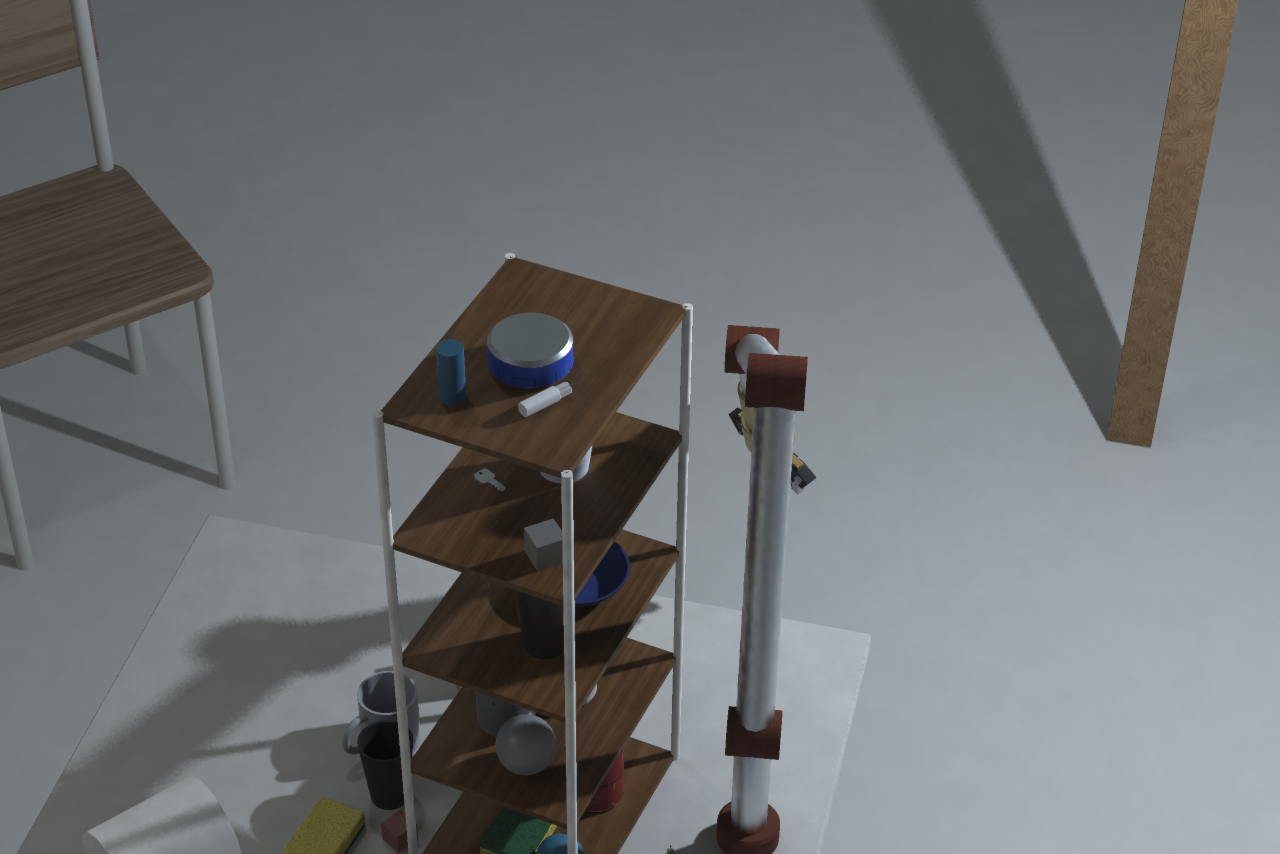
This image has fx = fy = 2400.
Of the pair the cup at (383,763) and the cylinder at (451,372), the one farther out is the cup.
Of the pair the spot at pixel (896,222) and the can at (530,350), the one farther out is the spot at pixel (896,222).
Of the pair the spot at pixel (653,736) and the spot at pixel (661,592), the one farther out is the spot at pixel (661,592).
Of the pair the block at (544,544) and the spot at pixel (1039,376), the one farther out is the spot at pixel (1039,376).
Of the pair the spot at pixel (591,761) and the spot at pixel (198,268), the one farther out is the spot at pixel (198,268).
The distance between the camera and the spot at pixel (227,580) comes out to 3.13m.
